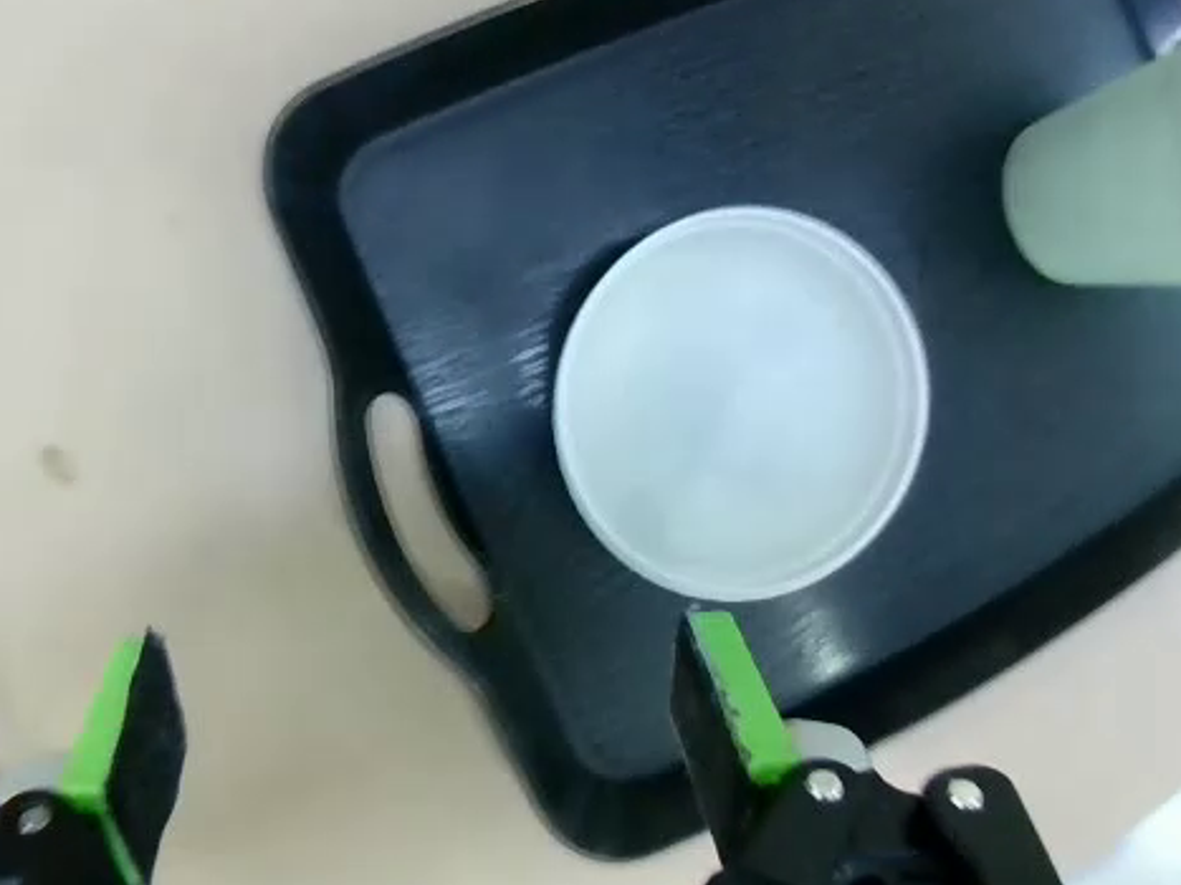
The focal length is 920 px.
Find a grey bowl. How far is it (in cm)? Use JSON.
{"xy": [742, 395], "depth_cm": 27.0}
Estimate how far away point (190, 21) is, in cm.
30.9
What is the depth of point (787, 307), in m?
0.268
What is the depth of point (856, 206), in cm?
31.4
